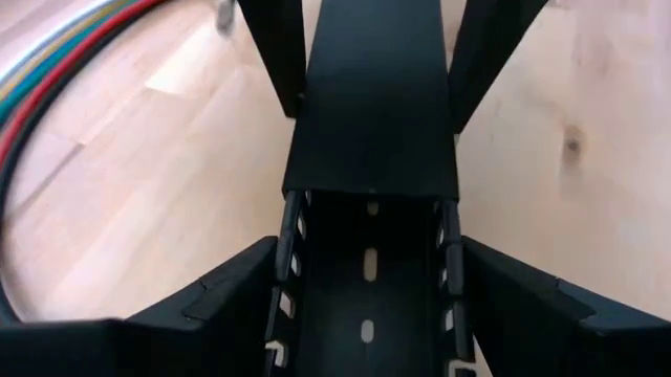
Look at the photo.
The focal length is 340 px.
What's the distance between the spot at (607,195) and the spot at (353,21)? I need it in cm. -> 12.8 centimetres
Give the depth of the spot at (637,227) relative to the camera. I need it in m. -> 0.135 metres
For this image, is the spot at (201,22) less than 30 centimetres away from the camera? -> yes
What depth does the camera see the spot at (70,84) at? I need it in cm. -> 19.6 centimetres
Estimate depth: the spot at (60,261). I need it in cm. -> 13.9 centimetres
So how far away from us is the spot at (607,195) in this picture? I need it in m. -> 0.143 metres
